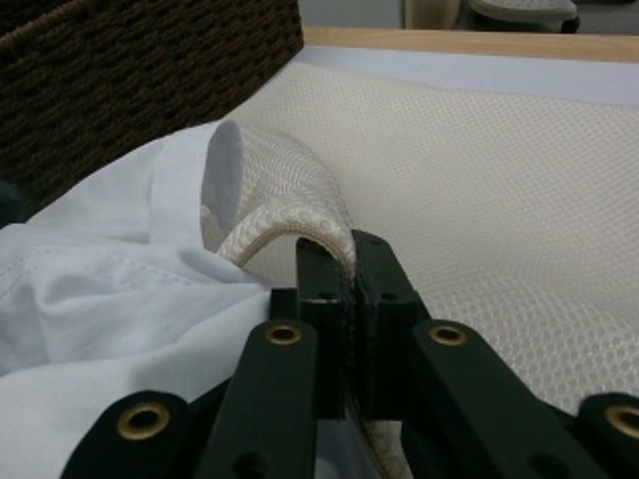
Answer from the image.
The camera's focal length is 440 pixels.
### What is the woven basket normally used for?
It is normally used for holding or storing things.

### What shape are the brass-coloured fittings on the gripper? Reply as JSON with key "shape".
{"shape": "ring"}

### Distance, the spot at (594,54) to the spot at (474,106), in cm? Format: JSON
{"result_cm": 14.5}

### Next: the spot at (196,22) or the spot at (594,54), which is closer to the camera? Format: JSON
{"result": "spot at (196,22)"}

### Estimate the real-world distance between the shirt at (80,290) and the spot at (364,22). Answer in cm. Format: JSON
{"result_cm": 143.3}

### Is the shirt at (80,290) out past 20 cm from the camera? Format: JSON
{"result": false}

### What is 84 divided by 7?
84 divided by 7 is 12.

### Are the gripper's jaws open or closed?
The gripper's jaws are closed on the edge of the white mesh fabric.

